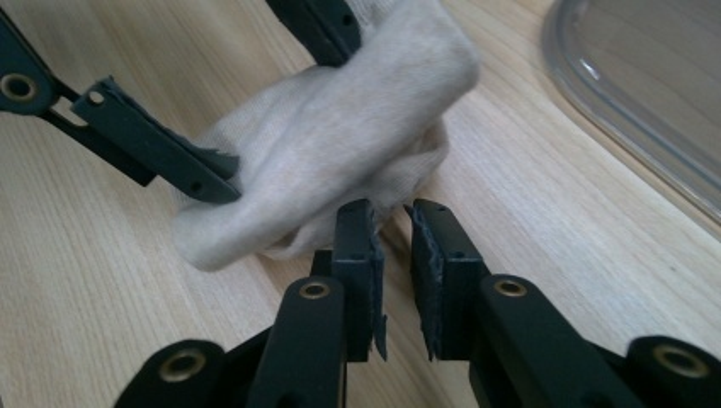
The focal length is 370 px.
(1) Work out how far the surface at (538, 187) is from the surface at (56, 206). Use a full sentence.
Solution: The straight-line distance between the surface at (538, 187) and the surface at (56, 206) is 166 mm.
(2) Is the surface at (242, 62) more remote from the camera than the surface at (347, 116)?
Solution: Yes.
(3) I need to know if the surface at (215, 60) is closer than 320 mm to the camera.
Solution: Yes.
